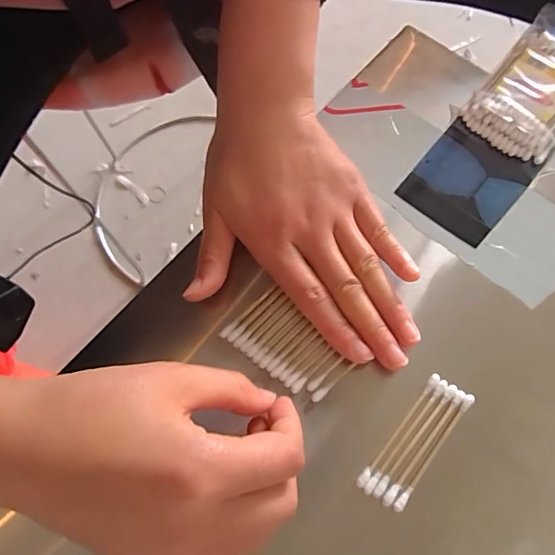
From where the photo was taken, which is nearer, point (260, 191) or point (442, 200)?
point (260, 191)

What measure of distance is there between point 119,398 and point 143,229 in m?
0.68

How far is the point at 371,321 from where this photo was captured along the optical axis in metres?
0.24

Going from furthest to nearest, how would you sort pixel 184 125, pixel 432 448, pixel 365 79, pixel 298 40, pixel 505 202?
pixel 184 125
pixel 365 79
pixel 505 202
pixel 298 40
pixel 432 448

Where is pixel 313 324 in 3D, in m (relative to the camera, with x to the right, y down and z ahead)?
(0.020, 0.026, 0.253)

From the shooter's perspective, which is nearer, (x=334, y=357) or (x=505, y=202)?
(x=334, y=357)

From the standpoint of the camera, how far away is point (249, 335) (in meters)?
0.26

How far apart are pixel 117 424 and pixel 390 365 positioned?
5.39 inches

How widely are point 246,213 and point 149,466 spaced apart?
0.14 metres

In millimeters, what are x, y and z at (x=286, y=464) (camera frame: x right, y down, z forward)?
(4, 77, 185)

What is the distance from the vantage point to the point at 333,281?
25.1 centimetres

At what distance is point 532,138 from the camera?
0.29 meters

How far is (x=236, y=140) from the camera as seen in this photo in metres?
0.26

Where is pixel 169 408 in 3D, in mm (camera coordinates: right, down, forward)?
(-42, 51, 180)

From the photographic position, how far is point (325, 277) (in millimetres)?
252

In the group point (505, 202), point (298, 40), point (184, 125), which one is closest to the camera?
point (298, 40)

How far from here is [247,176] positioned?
0.26 metres

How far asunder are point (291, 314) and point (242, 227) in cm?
5.6

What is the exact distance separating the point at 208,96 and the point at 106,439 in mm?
827

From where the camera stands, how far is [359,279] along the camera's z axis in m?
0.25

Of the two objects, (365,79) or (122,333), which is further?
(365,79)

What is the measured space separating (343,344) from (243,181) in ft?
0.34

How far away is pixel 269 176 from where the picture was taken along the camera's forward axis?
0.26m
